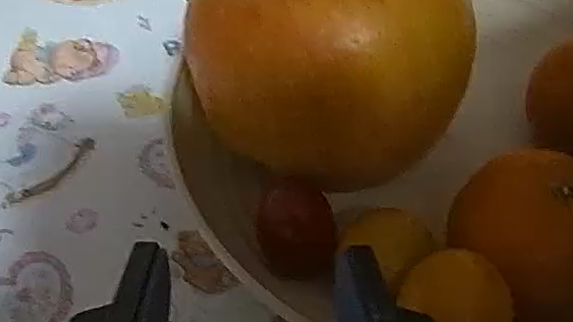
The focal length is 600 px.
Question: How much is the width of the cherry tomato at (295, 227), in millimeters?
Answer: roughly 21 mm

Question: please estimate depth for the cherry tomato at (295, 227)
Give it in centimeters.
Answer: roughly 16 cm

